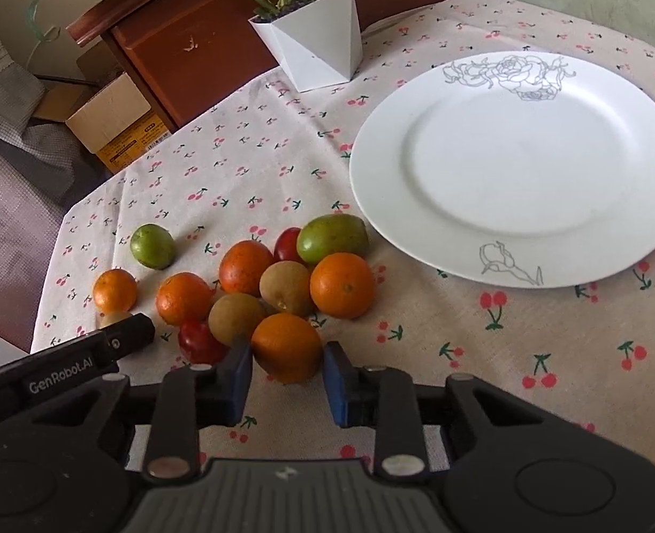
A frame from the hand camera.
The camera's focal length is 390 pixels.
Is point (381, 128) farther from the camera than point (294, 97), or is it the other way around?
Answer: Point (294, 97).
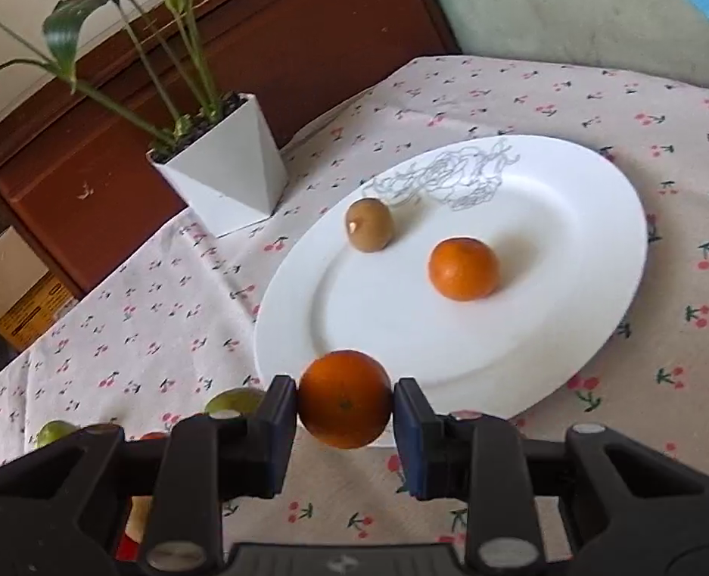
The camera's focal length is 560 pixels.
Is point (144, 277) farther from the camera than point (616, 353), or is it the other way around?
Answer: Point (144, 277).
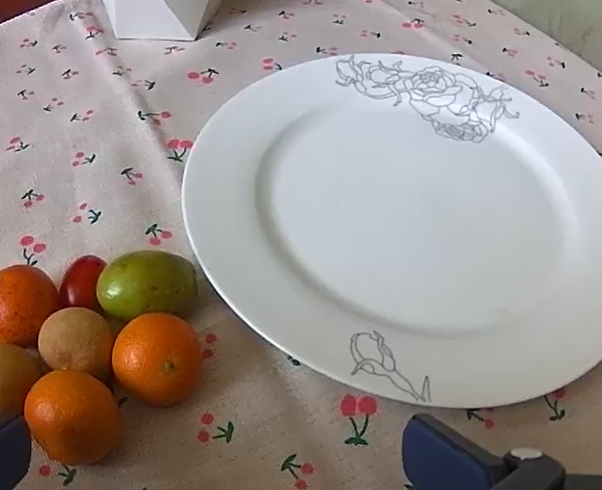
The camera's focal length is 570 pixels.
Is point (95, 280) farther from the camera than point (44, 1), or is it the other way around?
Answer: Point (44, 1).
